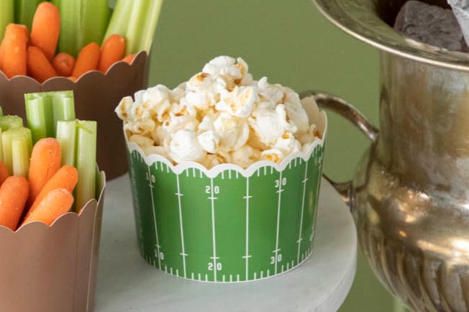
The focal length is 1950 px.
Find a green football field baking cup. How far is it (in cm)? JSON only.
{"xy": [227, 215], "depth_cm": 73.9}
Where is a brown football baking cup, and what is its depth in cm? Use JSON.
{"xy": [3, 275], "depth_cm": 70.1}
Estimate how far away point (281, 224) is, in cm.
74.5
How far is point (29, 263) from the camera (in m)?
0.699
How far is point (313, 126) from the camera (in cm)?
75.9
